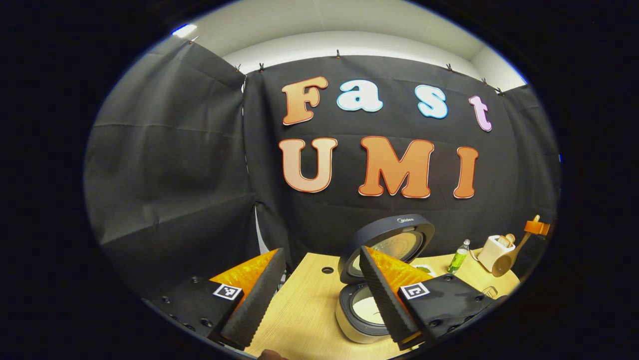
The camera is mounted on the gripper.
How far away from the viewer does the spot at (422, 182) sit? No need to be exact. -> It's about 66 cm away.
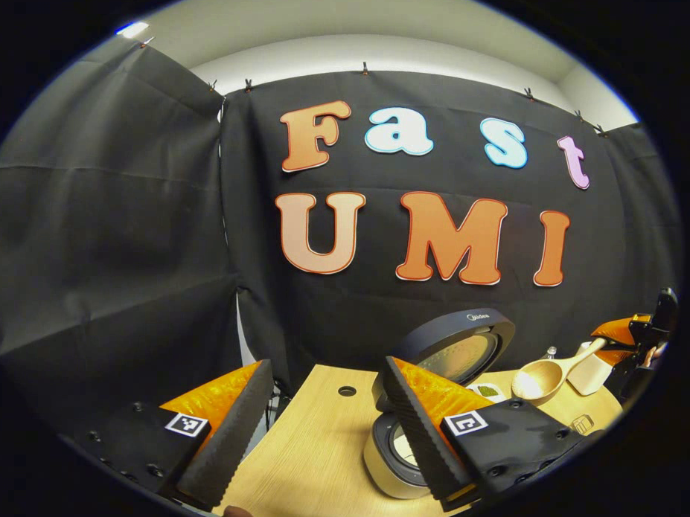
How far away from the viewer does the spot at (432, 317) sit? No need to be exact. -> It's about 76 cm away.
